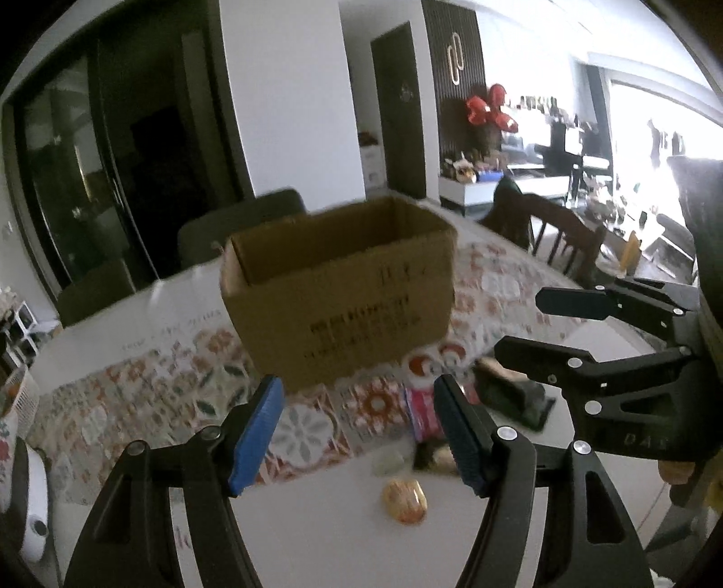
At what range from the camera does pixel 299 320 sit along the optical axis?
0.247 m

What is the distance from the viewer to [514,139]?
228.8cm

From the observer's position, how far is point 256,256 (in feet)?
1.109

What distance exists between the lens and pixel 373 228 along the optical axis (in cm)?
37.3

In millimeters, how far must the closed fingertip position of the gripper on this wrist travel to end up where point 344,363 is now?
176

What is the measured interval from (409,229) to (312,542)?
36.7 centimetres

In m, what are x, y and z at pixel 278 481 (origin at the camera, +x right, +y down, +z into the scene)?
(-0.078, 0.169, 0.224)

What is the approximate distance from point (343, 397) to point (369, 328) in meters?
0.084

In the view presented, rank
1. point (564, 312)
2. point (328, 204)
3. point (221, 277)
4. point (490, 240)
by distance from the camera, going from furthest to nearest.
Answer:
point (328, 204) > point (490, 240) > point (221, 277) > point (564, 312)

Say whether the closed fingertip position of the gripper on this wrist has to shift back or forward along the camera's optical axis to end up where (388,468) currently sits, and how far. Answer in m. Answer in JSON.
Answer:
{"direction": "forward", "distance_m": 0.095}

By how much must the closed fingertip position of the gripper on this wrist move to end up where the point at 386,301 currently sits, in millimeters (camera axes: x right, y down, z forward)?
(28, -40, 138)

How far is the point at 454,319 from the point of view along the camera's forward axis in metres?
0.370

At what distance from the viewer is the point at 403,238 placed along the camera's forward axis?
37.4 cm

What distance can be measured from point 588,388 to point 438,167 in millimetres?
2773

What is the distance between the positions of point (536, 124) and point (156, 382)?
151.20 inches

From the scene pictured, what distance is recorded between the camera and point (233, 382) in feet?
1.080

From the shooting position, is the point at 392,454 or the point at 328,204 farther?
the point at 328,204

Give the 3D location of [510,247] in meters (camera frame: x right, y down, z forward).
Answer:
(0.316, -0.125, 0.506)

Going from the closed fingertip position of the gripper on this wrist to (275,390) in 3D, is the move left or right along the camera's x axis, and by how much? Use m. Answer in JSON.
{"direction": "left", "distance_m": 0.033}

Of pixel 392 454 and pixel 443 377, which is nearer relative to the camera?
pixel 443 377

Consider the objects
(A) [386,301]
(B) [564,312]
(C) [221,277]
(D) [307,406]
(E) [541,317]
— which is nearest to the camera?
(B) [564,312]

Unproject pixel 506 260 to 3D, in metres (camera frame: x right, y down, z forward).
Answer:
(0.282, -0.089, 0.472)

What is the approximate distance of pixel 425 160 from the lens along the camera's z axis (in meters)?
2.507

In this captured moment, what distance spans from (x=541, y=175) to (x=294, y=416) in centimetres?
344.8

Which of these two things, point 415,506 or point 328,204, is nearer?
point 415,506

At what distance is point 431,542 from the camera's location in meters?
0.164

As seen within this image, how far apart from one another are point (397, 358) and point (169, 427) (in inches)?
12.28
